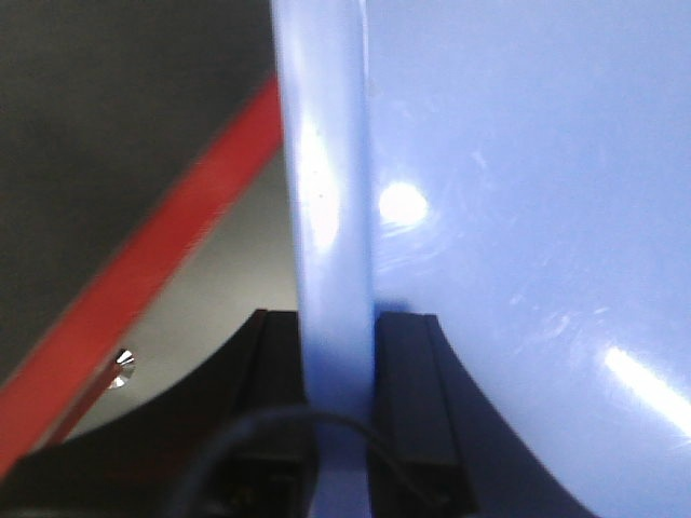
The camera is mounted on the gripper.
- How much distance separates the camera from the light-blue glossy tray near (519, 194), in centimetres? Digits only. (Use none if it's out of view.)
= 15.0
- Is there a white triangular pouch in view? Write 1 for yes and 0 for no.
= 0
